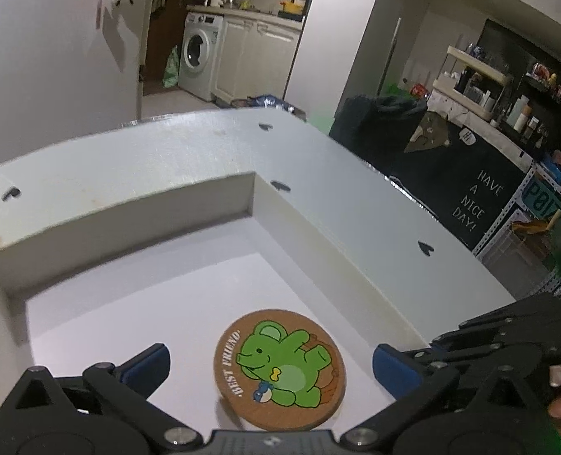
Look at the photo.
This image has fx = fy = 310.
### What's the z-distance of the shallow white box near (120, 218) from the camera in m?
0.238

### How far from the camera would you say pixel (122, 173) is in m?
0.346

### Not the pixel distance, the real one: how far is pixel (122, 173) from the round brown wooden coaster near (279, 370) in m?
0.300

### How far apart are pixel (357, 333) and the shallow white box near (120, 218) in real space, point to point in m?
0.230

